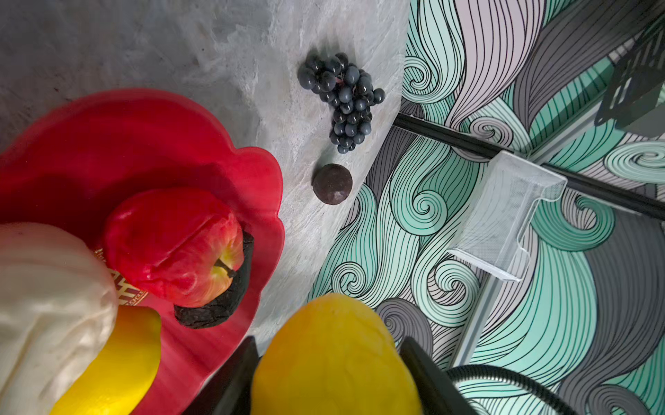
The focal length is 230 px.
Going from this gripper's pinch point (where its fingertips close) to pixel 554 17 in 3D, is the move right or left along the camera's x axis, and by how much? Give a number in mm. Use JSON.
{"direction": "right", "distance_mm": 369}

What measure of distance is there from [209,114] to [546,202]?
831 mm

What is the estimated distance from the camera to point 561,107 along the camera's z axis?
49.1cm

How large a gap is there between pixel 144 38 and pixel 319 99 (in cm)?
19.9

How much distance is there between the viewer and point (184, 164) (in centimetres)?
14.4

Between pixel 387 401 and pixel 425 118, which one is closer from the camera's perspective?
pixel 387 401

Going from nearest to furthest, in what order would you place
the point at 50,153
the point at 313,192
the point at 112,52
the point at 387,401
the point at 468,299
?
the point at 387,401
the point at 50,153
the point at 112,52
the point at 313,192
the point at 468,299

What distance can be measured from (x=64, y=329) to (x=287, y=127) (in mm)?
225

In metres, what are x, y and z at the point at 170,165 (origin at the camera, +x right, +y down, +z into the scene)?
(-0.094, -0.027, 0.140)

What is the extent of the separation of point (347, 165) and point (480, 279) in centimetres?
47.1

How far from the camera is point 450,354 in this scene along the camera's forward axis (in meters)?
0.605

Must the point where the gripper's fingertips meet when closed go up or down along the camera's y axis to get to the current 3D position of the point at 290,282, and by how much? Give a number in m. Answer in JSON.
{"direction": "down", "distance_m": 0.079}

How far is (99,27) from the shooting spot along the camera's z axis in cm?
10.8

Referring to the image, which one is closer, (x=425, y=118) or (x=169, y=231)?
(x=169, y=231)

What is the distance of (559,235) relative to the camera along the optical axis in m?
0.610

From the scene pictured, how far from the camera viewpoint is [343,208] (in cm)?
59.1

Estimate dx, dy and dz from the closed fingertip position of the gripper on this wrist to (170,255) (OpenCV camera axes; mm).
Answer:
(-82, -30, 29)

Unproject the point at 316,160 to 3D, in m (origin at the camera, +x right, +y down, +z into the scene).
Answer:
(-0.017, -0.076, 0.356)

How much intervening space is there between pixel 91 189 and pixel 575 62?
2.235ft

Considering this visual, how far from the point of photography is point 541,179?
579mm

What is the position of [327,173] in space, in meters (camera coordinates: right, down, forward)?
(0.000, -0.056, 0.348)

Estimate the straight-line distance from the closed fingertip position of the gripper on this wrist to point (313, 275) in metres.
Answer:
0.518

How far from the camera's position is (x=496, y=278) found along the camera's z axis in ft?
1.946

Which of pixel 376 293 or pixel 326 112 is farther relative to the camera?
pixel 376 293

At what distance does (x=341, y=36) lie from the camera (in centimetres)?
28.2

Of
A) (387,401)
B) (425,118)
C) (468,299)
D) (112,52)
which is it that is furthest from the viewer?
(425,118)

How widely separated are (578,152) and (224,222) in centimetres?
80.2
